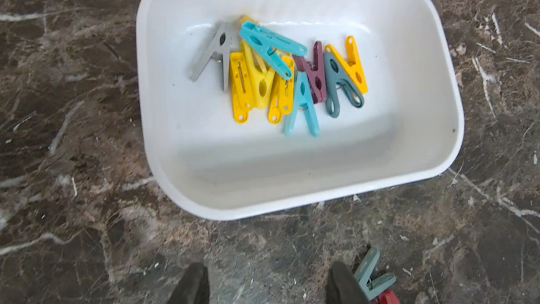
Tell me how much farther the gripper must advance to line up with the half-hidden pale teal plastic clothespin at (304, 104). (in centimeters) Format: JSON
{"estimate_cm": 18}

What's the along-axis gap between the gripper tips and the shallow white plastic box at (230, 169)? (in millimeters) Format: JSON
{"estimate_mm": 135}

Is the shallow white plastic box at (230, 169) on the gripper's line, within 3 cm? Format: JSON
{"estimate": false}

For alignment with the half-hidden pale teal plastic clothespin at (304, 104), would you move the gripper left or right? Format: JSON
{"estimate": "right"}

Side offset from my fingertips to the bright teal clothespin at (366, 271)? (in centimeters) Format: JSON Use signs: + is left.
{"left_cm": -8}

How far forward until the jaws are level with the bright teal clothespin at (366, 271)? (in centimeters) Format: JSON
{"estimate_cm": 10}

